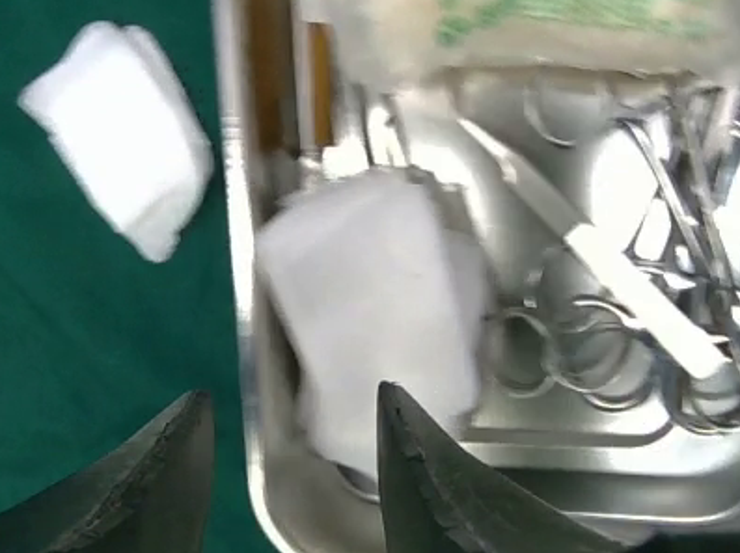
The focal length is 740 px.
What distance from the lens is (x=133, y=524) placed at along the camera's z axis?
0.269ft

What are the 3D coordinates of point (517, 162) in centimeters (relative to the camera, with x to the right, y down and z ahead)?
(4.4, -3.4, 22.7)

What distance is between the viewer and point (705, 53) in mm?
189

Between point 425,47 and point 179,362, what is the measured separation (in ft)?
0.502

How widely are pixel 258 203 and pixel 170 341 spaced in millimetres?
89

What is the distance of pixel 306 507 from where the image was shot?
0.770 feet

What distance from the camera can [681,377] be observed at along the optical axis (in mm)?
221

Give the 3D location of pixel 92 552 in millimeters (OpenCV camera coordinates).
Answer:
(-27, 27, 69)

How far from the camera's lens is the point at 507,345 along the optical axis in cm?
23.7

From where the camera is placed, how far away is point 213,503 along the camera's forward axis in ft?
0.924

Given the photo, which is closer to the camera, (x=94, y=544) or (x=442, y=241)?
(x=94, y=544)

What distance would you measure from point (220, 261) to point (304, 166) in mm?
52

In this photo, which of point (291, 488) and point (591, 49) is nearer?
point (591, 49)

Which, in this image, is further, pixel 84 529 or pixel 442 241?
pixel 442 241

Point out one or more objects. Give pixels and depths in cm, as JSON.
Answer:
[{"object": "small steel tray", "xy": [595, 481], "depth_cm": 23.5}]

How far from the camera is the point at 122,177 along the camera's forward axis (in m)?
0.269

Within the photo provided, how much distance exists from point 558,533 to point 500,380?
0.166m

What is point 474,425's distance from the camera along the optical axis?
0.240 m
